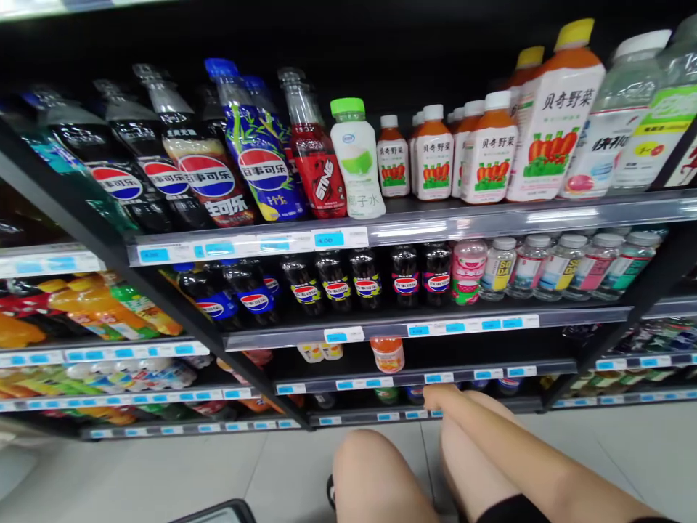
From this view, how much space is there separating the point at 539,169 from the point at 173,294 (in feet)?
2.126

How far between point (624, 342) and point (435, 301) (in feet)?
1.908

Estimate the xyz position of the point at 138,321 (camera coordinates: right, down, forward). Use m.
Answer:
(-0.440, 0.169, 0.567)

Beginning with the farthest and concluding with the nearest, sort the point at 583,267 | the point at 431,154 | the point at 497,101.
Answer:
the point at 583,267
the point at 431,154
the point at 497,101

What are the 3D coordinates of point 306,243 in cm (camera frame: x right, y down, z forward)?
(-5.8, -3.4, 34.3)

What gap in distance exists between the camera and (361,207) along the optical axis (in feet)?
1.100

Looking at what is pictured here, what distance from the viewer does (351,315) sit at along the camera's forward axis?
55.0 cm

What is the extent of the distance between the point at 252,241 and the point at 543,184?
0.435m

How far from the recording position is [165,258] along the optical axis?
38.7cm

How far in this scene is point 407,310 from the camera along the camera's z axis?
0.522 m

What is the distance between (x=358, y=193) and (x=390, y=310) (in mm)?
351

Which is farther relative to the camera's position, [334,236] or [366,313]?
[366,313]

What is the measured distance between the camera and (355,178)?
31.5 centimetres

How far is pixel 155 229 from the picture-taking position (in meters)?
0.405

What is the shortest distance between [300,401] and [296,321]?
1.982 feet

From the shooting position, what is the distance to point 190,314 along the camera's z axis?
0.502 m

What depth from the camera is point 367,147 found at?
0.950ft

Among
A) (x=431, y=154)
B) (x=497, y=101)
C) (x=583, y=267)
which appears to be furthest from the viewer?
(x=583, y=267)

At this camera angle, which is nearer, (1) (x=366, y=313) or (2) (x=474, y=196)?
(2) (x=474, y=196)

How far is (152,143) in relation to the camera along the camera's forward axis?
326mm

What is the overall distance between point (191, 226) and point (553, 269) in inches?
25.84

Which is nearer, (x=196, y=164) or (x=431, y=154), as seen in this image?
(x=196, y=164)

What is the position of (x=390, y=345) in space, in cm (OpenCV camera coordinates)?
(10.7, 27.8, 57.4)
